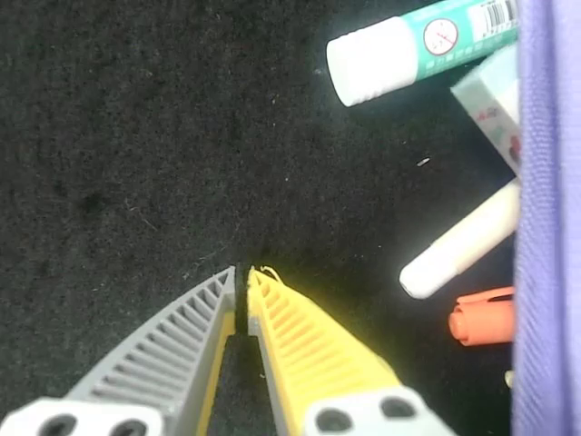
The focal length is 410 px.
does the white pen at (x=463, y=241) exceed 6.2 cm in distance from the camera Yes.
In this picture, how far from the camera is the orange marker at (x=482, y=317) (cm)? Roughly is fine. 14
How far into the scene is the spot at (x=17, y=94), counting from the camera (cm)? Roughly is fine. 16
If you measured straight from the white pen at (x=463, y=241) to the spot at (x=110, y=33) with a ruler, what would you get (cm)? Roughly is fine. 16
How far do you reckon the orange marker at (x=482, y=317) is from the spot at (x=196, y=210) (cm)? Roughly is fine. 11
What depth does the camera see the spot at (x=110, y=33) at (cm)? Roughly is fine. 16
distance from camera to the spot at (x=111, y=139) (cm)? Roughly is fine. 16
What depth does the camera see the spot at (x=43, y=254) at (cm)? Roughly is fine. 16
